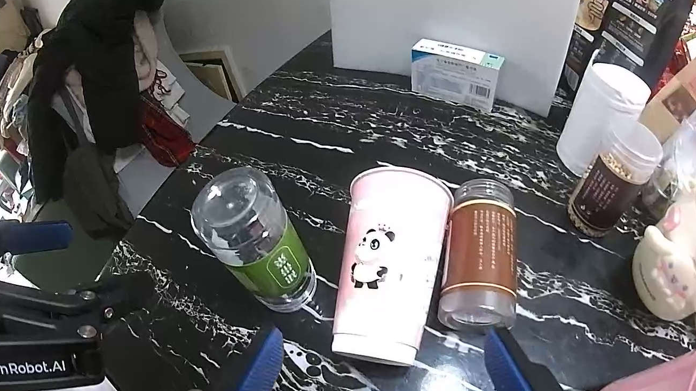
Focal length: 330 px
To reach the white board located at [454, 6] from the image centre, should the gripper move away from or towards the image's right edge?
towards
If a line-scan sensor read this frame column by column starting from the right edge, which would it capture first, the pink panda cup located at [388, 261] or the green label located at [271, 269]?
the pink panda cup
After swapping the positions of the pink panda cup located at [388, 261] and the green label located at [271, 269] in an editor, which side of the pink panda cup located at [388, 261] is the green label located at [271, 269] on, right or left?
right
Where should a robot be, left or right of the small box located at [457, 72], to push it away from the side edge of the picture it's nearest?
right
